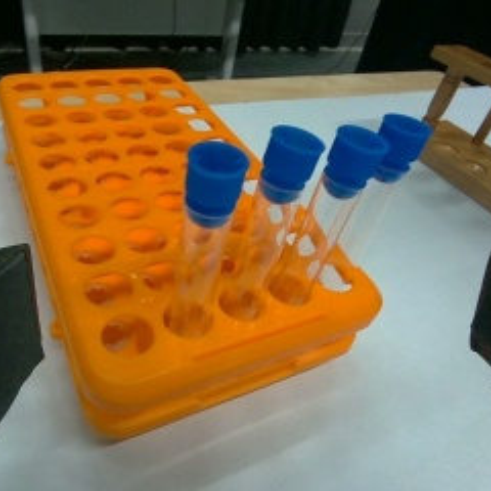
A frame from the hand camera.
(1) To get to the orange rack near 105,127, which way along the depth axis does the blue cap near 217,168 move, closer to the camera or farther from it?
Solution: farther
(2) The blue cap near 217,168 doesn't move. Which way, right or left, does the orange rack near 105,127 need to travel in the image to reach it?
Solution: right
(3) Is the blue cap near 217,168 narrow enough for gripper fingers that max out at 1 inch?
Solution: yes
